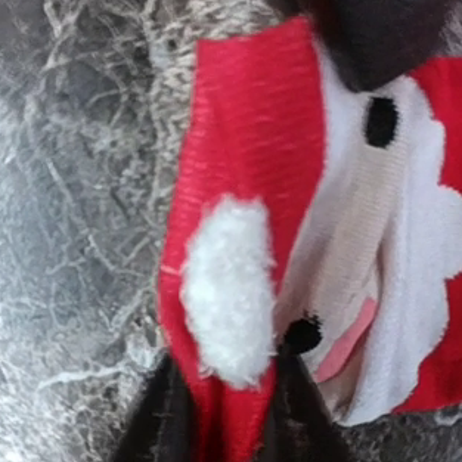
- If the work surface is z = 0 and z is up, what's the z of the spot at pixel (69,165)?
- Its height is 0.0 cm.
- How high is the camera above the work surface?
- The camera is at 10.7 cm.
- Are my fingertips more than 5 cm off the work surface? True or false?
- False.
